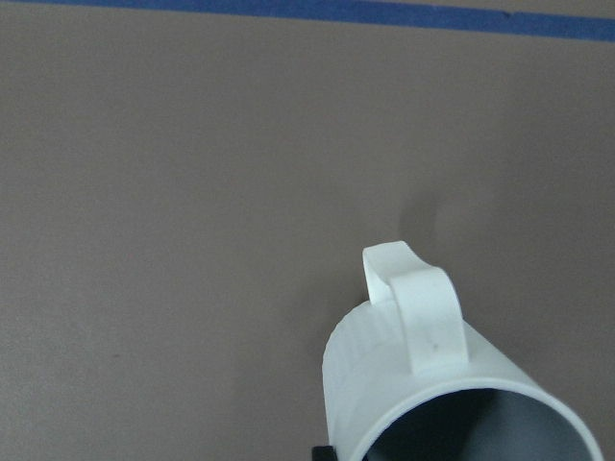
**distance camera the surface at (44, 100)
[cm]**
Around 21.8 cm.

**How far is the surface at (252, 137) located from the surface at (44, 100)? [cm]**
Around 10.3 cm.

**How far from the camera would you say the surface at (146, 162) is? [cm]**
Around 22.2 cm.

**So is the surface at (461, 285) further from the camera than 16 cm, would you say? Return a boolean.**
True

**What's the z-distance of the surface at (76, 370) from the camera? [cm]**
Around 24.6 cm.

